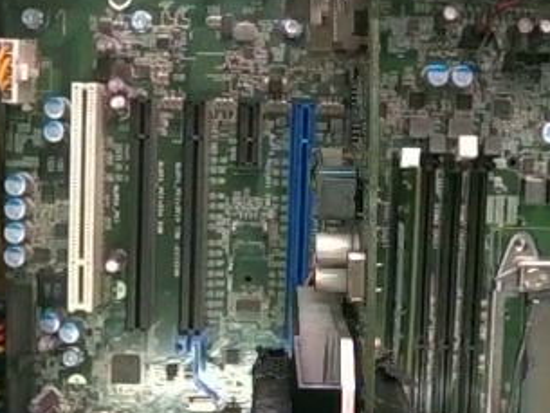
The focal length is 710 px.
[INFO] the green motherboard @ (229,255) distance from lens: 0.280 m
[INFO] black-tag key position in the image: Black-tag key not found
[INFO] the white connector @ (85,193) depth: 0.267 m
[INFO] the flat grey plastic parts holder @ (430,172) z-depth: Not in view
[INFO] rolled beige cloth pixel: Not in this picture
